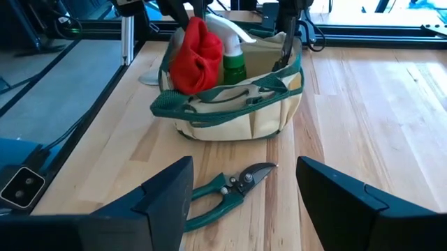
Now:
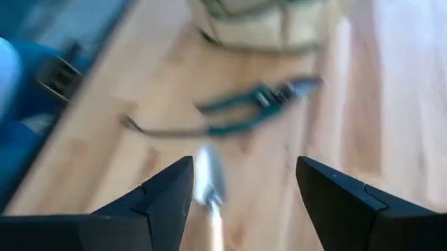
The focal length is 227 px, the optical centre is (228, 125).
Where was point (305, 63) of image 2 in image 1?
[259, 151]
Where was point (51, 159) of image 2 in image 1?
out of view
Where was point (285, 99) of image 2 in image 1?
[245, 189]
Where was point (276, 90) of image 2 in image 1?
[236, 179]
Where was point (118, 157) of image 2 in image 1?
out of view
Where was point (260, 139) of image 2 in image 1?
[226, 229]
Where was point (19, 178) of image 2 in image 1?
out of view
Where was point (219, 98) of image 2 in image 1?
hidden
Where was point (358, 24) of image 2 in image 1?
[298, 113]
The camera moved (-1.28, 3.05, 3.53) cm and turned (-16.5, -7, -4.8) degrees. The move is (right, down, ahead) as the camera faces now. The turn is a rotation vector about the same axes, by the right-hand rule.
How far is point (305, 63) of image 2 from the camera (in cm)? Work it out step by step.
Same point in image 1: (259, 151)
Lens distortion: small
With the camera's turn undone = (259, 151) rotated by (16.5, 7, 4.8) degrees = (289, 89)
Parallax in y = 89 − 63 = 26 px
Pixels from centre = 89 − 125 = -36 px
Depth = (focal length × move down − pixels from centre × move ahead) / parallax = (227 × 3.05 − (-36) × 3.53) / 26 = (692.35 − (-127.08)) / 26 = 819.43 / 26 = 31.5 cm
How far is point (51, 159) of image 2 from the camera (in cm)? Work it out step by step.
Same point in image 1: out of view, so can't triangulate
Depth ≈ 28.4 cm
